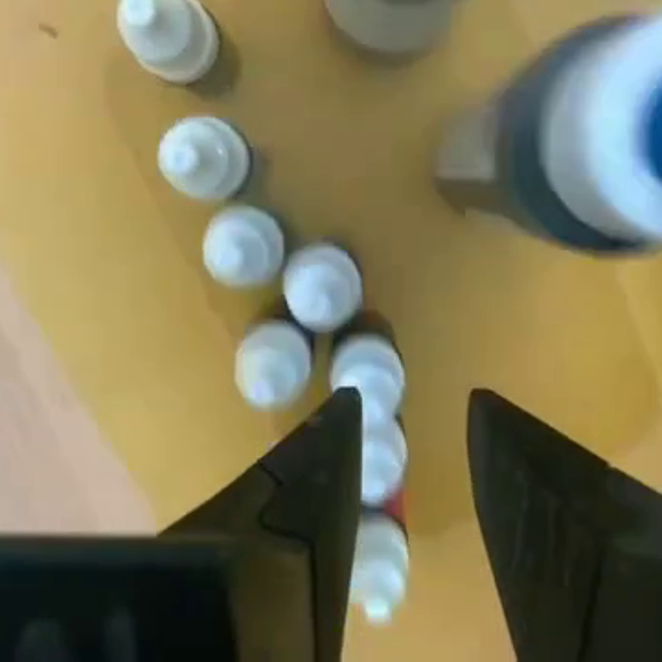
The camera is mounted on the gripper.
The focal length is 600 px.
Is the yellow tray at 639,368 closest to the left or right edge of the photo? Right
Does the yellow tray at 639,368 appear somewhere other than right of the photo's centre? No
